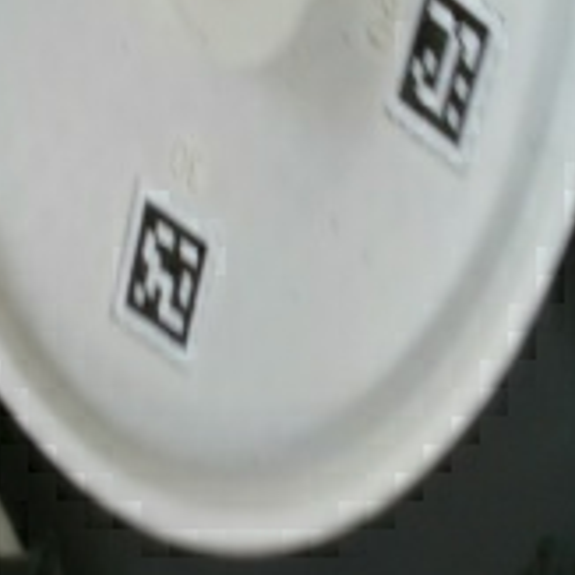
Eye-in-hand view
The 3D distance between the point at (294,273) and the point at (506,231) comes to 6.4 centimetres.
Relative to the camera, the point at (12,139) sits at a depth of 15.4 centimetres.
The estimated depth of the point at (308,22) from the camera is 15.8 centimetres.
